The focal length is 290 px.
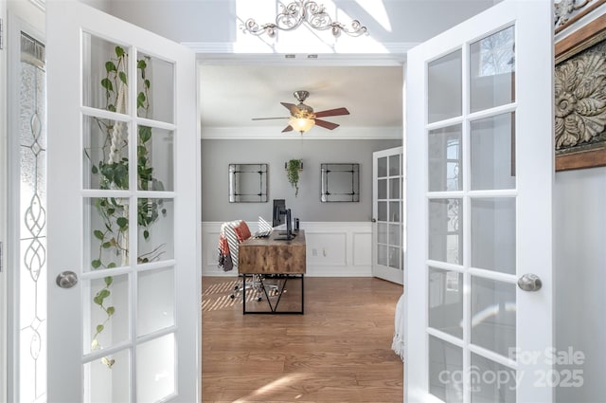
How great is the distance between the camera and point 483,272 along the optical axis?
4.06 feet

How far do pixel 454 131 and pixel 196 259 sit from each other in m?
1.43

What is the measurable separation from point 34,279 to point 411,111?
1.91 metres

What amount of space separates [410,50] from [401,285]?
11.6ft

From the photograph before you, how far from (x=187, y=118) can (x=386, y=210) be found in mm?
3783

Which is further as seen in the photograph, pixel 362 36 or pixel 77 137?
pixel 362 36

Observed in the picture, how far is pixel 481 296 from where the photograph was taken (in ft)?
4.15

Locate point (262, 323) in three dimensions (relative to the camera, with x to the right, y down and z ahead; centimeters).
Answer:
(-41, 123, 297)

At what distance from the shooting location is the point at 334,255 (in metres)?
4.96

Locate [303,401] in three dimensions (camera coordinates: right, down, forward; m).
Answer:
(0.00, 1.22, 1.81)

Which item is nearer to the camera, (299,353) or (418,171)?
(418,171)

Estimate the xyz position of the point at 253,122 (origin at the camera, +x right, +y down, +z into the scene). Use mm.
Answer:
(-799, -1263, 4738)

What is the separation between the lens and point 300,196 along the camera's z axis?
5043 millimetres

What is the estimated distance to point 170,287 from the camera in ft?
4.81

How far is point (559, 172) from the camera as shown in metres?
1.30

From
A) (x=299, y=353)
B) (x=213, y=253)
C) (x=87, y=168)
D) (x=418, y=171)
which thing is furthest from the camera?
(x=213, y=253)

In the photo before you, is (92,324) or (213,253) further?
(213,253)

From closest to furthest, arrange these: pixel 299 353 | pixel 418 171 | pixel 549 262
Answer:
pixel 549 262 < pixel 418 171 < pixel 299 353

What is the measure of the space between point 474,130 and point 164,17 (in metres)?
1.68

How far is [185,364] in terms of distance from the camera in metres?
1.48

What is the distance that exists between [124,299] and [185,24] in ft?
4.70

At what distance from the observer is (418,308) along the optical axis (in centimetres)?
148

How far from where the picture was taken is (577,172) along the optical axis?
4.01 ft
